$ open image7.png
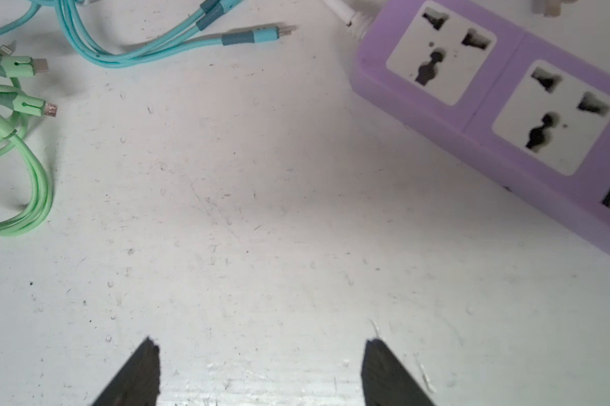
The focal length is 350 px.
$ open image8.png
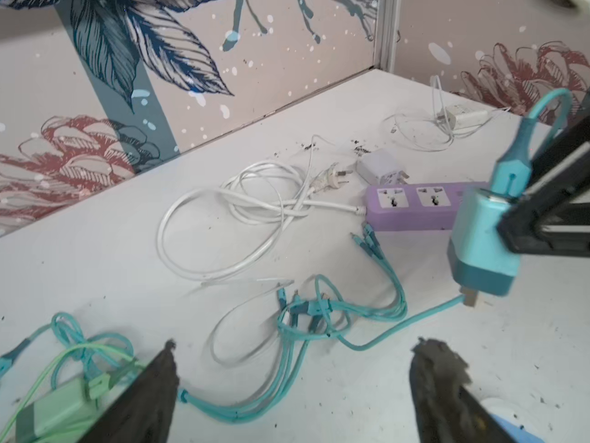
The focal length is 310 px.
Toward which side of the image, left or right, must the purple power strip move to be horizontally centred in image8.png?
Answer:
left
